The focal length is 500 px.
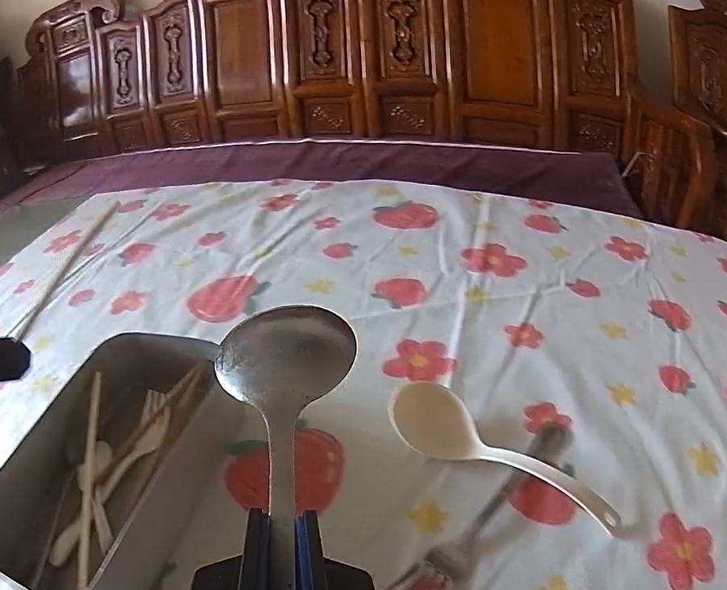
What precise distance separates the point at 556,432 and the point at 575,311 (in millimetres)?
152

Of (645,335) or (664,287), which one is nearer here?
(645,335)

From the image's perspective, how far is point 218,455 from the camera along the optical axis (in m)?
0.308

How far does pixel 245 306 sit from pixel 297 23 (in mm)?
1091

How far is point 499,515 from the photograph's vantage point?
0.888 ft

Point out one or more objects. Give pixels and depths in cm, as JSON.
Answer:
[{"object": "large steel spoon", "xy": [286, 353], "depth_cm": 14.4}]

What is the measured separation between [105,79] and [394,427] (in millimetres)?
1670

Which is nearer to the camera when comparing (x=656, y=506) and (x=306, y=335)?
(x=306, y=335)

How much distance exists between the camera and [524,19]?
1059 mm

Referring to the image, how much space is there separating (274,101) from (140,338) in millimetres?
1144

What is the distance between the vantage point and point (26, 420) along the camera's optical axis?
35.4cm

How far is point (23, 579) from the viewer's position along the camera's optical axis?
22.7cm

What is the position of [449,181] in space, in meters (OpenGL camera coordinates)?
(0.178, 0.234, -0.982)

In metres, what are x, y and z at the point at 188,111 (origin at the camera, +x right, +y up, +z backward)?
(-0.512, 0.598, -1.415)

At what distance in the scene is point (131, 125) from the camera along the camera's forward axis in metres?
1.485

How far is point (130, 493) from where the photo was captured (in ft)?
0.940

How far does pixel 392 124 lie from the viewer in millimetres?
1270

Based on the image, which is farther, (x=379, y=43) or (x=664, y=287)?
(x=379, y=43)
